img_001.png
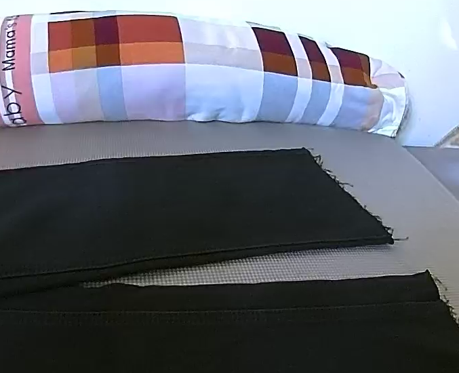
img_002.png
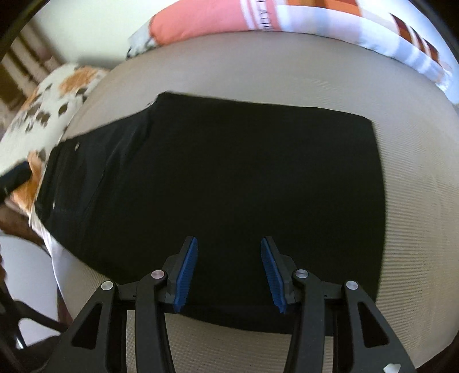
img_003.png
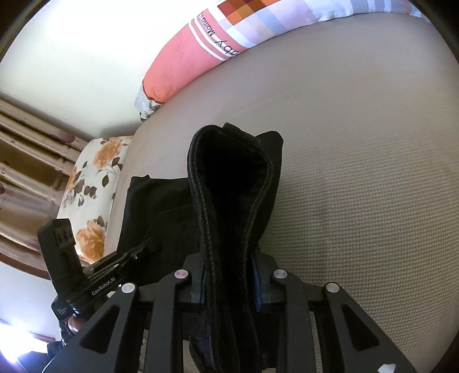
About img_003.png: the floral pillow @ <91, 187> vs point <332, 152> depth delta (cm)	44.3
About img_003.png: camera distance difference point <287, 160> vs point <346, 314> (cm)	13.6
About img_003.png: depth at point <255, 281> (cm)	7.8
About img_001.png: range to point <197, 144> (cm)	53.3
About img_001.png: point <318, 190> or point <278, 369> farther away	point <318, 190>
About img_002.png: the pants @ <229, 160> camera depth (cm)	15.9
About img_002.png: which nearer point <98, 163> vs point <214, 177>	point <214, 177>
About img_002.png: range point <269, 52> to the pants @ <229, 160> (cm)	25.0
